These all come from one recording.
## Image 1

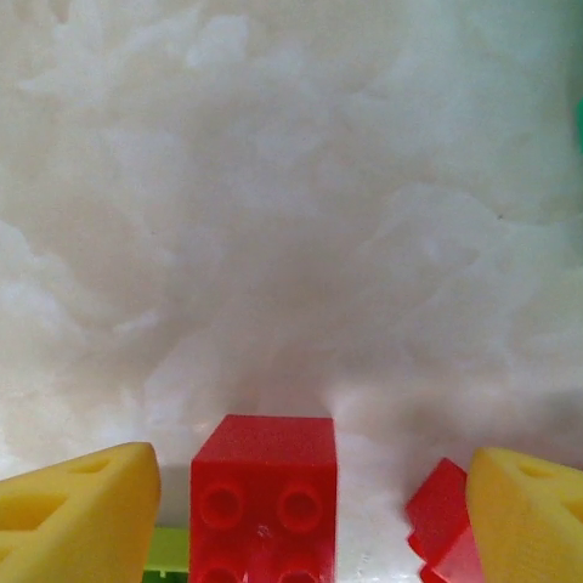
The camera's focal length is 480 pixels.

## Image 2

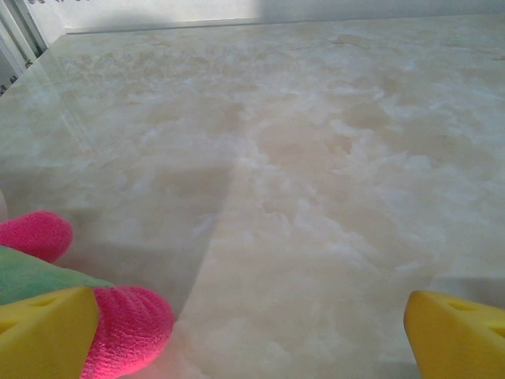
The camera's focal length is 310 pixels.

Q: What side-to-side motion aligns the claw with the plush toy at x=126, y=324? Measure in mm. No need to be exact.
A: left by 47 mm
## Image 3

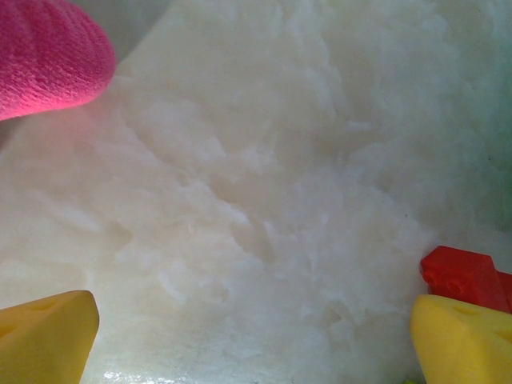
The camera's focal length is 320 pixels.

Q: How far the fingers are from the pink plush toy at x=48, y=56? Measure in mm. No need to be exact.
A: 92 mm
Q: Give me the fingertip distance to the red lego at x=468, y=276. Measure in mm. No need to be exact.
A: 139 mm
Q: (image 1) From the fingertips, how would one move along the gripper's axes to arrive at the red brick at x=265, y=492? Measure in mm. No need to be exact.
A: left by 10 mm, down by 9 mm and forward by 2 mm
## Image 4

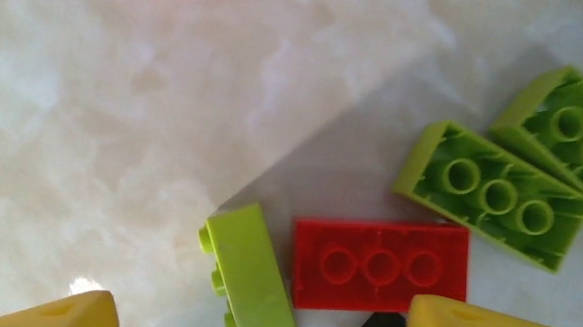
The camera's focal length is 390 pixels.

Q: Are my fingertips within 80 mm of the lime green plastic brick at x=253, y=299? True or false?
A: true
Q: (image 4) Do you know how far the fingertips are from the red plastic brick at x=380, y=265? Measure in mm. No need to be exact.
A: 68 mm
